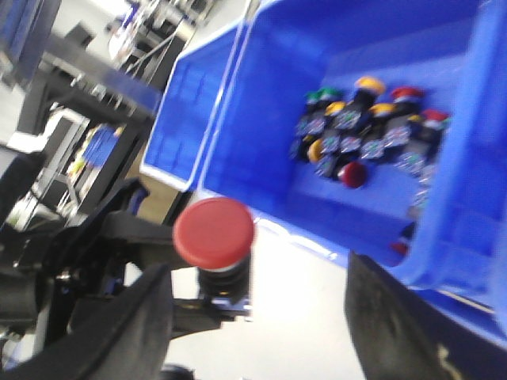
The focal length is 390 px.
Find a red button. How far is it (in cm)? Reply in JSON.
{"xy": [214, 231], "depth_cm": 17.8}
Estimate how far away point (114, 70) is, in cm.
101.4
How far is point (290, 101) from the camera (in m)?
0.670
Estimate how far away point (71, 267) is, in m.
0.222
